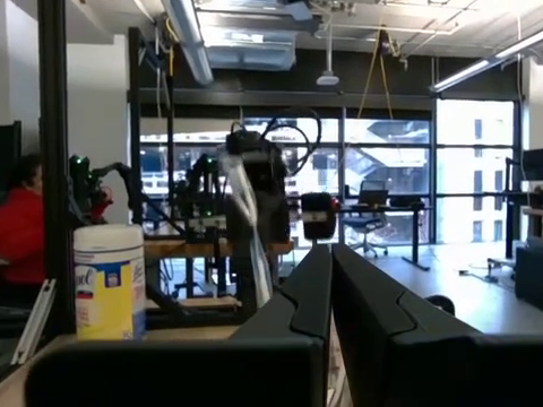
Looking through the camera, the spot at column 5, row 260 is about 2.02 m away.
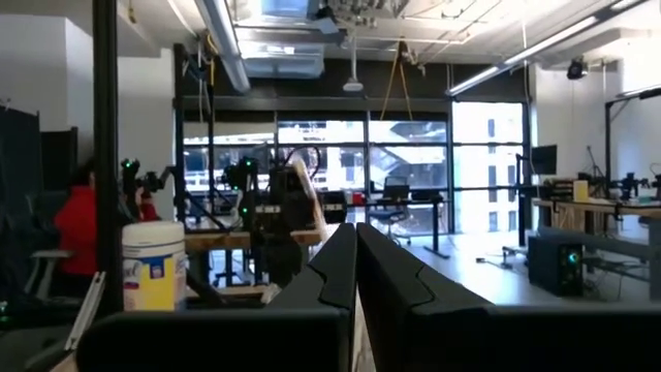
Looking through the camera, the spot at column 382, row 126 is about 4.98 m away.
